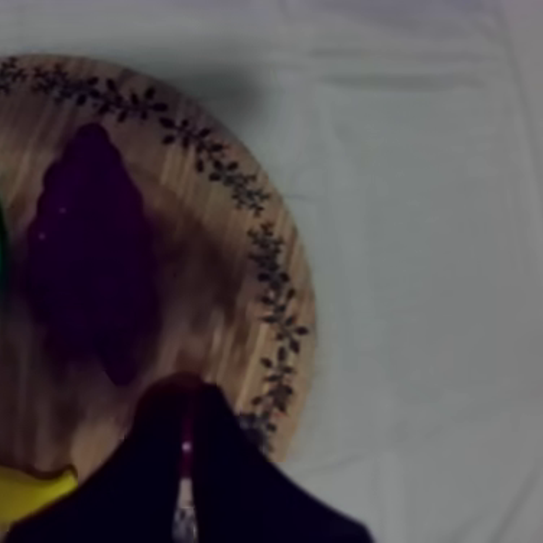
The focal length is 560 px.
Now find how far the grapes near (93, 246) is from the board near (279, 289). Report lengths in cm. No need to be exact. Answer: 11 centimeters
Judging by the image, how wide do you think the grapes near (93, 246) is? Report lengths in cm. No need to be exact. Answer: 6 centimeters
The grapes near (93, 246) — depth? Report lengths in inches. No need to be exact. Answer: 10 inches
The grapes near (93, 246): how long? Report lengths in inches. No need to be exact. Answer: 4 inches
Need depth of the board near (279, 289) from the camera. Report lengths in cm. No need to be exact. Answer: 32 centimeters
